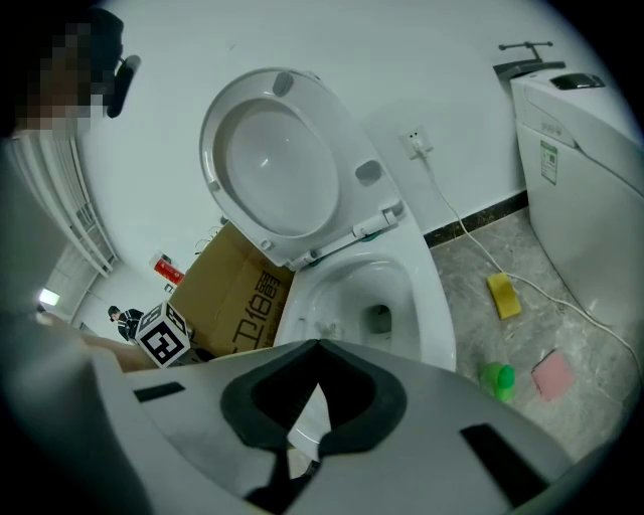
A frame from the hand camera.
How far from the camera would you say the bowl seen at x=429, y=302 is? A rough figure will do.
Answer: ~17 centimeters.
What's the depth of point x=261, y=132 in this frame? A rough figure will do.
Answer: ~22 centimeters.
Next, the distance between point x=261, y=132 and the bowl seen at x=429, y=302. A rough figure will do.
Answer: ~38 centimeters.
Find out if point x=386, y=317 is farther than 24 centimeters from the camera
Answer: Yes.
